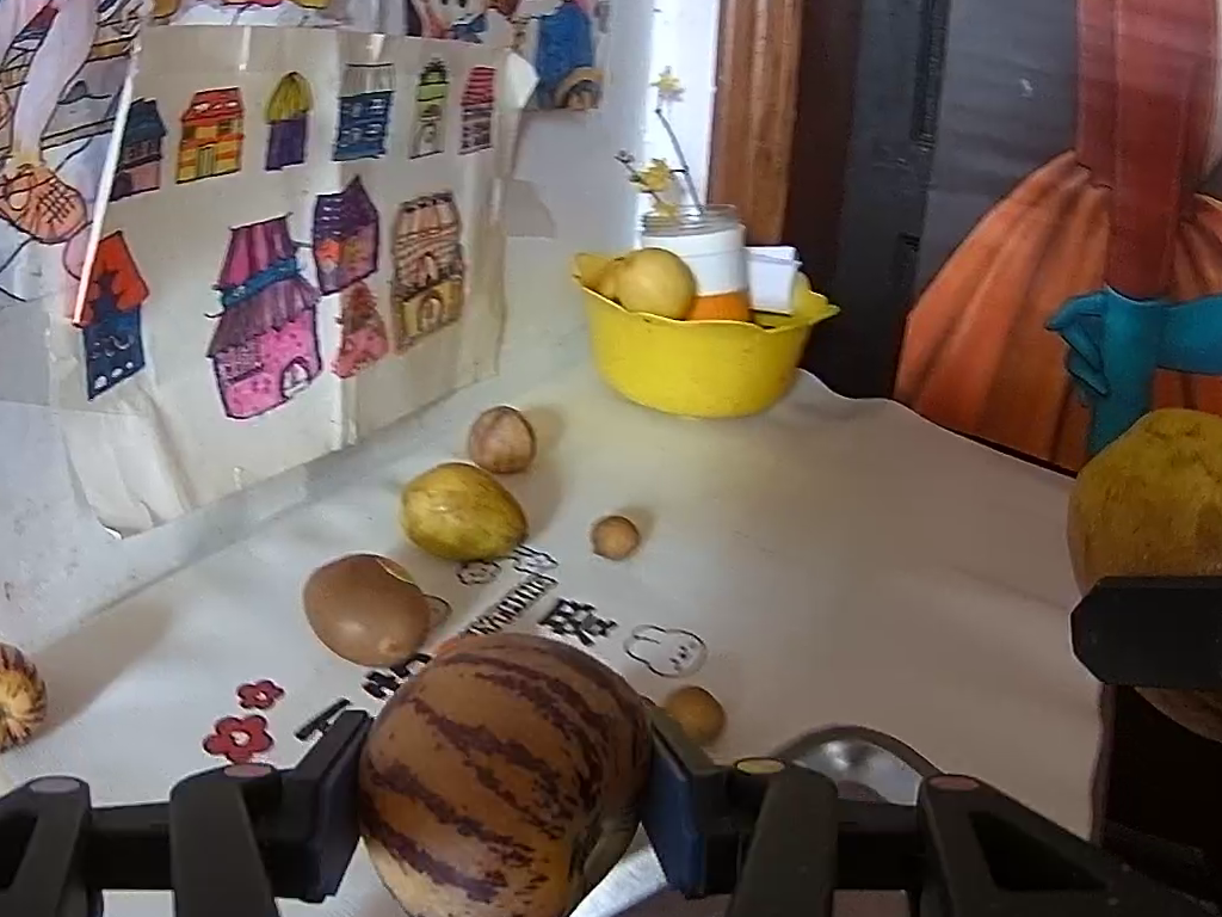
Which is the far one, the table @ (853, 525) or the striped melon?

table

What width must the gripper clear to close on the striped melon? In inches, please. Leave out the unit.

1.8

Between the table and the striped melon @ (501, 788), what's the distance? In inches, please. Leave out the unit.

20.0

